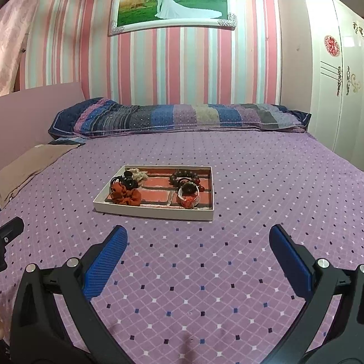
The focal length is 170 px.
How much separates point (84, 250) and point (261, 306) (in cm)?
37.9

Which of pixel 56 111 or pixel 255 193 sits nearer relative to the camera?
pixel 255 193

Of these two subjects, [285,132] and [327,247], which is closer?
[327,247]

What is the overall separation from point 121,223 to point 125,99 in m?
1.697

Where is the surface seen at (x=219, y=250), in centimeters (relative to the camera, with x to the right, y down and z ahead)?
(7.5, 14.3, 33.3)

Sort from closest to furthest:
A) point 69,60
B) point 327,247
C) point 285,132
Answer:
point 327,247, point 285,132, point 69,60

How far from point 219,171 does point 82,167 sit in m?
0.639

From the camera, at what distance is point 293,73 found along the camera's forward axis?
3.917 ft

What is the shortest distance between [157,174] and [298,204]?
49.9 centimetres

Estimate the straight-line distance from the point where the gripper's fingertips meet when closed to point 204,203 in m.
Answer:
0.356

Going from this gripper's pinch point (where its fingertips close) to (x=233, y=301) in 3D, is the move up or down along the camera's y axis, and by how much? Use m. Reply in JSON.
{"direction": "down", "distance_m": 0.168}

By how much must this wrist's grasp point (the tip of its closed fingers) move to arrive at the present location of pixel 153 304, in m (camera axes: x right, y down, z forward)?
(-0.064, 0.172, 0.106)

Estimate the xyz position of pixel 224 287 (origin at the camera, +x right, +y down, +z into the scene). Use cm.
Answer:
(7.1, 18.8, 25.7)

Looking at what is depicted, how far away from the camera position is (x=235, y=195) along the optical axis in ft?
1.668

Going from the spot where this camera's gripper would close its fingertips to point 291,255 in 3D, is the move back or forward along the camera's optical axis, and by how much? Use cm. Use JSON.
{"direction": "back", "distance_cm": 5.7}

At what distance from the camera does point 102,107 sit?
1.445 m

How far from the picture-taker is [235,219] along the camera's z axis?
0.415m

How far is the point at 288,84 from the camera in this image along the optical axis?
133.1 centimetres

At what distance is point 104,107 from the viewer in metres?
1.489

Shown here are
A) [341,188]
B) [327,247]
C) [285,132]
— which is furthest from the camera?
[285,132]

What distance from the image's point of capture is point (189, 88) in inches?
63.74

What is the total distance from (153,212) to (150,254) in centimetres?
11.7

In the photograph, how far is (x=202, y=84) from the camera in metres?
1.587

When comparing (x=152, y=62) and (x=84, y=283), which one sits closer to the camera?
(x=84, y=283)

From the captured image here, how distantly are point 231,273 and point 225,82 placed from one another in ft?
5.904

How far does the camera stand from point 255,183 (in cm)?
55.3

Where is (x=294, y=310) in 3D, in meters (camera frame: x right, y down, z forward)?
(0.184, 0.222, 0.184)
